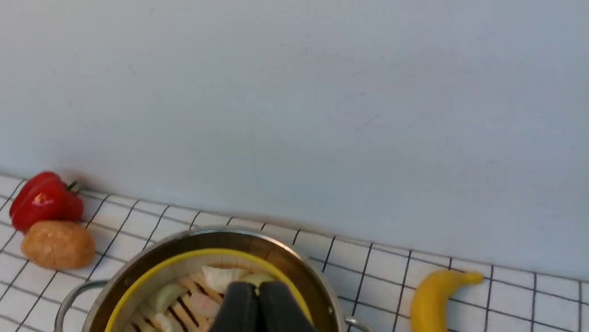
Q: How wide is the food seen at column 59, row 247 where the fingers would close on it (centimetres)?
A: Around 6.3 centimetres across.
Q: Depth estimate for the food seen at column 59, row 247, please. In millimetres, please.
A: It's about 653 millimetres away.
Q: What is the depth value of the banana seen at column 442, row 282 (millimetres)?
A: The banana seen at column 442, row 282 sits about 595 millimetres away.
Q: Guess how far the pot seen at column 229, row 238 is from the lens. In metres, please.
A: Depth: 0.614 metres.
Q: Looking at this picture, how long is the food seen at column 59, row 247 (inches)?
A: 3.6 inches or so.
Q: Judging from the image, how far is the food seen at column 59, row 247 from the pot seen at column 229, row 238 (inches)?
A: Roughly 8.7 inches.
